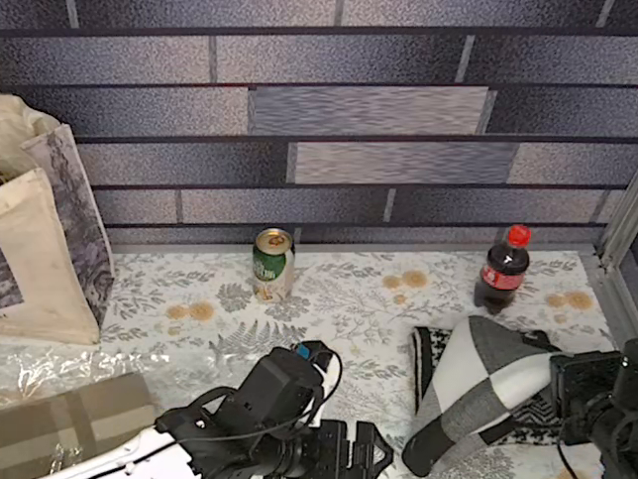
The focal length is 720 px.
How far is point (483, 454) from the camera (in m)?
0.985
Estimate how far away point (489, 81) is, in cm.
104.0
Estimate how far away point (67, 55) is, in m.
1.000
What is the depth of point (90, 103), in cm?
106.5
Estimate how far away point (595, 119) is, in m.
1.089
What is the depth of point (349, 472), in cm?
72.3
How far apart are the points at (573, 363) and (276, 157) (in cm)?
57.2
